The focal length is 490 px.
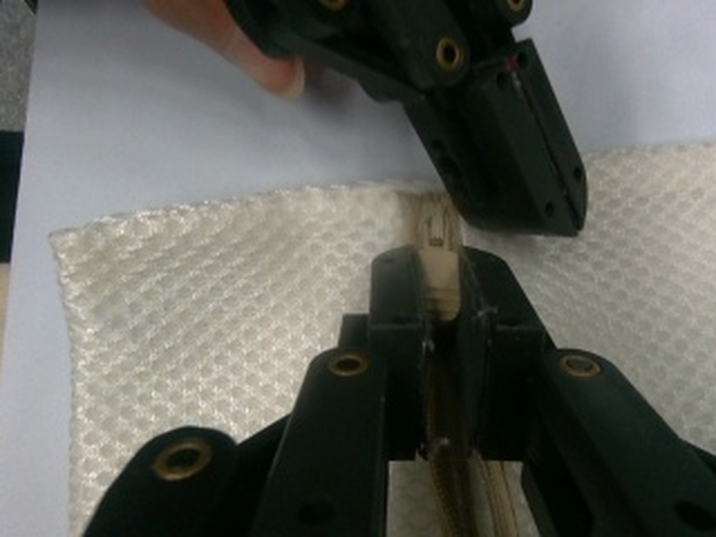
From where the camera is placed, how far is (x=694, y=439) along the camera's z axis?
0.10 metres

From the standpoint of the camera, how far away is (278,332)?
0.379 ft

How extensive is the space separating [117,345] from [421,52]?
9.5 centimetres

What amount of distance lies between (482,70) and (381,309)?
4.4 centimetres

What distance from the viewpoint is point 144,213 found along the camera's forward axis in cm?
12.8

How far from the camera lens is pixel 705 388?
105mm

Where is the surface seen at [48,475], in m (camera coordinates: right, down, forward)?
(-0.069, 0.046, 0.112)

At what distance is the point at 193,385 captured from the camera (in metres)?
0.11

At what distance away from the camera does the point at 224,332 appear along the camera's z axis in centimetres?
11.6

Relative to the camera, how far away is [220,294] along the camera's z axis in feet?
0.39

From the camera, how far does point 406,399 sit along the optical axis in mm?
73

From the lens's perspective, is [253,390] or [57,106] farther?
[57,106]

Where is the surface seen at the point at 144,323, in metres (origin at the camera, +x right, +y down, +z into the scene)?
(-0.051, 0.013, 0.118)

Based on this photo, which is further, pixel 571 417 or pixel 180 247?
pixel 180 247

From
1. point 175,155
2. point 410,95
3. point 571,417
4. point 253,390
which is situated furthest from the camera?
point 175,155

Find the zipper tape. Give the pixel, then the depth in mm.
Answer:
[435, 278], 94 mm

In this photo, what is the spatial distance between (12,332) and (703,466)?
0.460 feet

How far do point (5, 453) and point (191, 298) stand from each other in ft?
0.17
